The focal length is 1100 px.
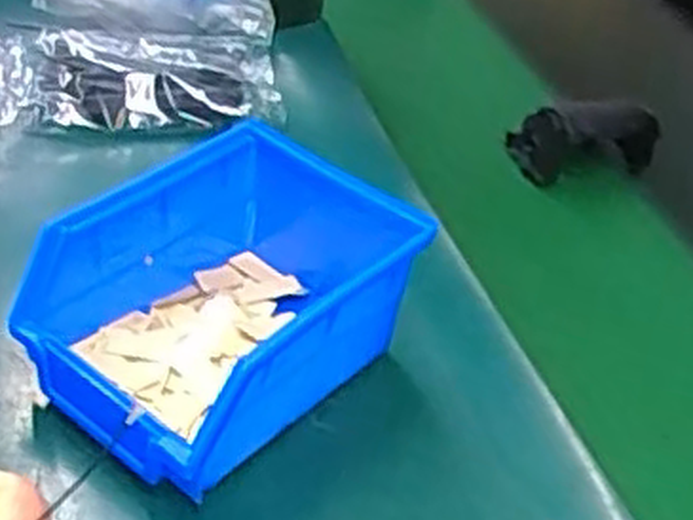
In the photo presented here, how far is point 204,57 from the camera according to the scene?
25.46 inches

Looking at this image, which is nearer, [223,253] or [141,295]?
[141,295]

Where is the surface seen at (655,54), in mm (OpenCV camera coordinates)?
(221, -147, 799)

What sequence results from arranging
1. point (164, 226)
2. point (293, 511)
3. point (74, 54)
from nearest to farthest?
point (293, 511) < point (164, 226) < point (74, 54)

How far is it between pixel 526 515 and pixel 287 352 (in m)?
0.114

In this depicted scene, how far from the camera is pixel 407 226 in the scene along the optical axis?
45.2 centimetres

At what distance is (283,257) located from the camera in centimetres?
51.2

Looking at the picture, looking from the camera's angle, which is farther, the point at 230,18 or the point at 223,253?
the point at 230,18

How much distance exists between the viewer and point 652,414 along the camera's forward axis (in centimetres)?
49.9

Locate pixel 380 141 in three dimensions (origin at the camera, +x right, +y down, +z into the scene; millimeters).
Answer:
(20, -68, 635)

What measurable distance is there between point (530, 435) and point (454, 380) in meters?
0.042

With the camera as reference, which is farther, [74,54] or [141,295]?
[74,54]

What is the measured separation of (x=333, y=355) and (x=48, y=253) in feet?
0.395

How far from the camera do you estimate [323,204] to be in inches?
19.03

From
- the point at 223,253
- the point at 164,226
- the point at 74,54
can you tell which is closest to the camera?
the point at 164,226

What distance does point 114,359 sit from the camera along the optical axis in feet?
1.486

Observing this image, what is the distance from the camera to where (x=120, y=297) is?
468 millimetres

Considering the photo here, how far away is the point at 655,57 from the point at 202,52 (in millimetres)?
339

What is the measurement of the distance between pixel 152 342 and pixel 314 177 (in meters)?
0.099

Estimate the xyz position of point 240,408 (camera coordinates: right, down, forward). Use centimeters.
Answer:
(-3.9, 5.4, 39.8)

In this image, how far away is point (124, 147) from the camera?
603mm

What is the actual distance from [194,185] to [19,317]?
94 millimetres

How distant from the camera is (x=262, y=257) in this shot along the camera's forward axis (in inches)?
20.41
